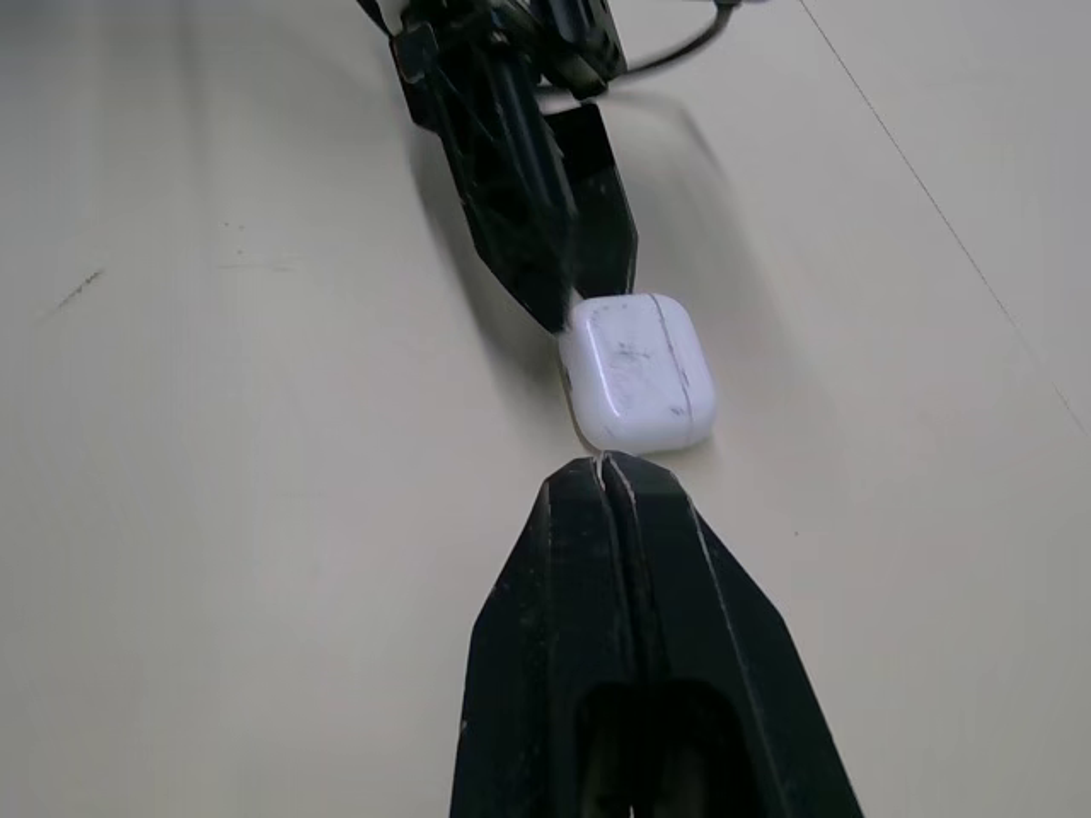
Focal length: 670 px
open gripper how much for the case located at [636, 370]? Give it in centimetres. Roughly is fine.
4

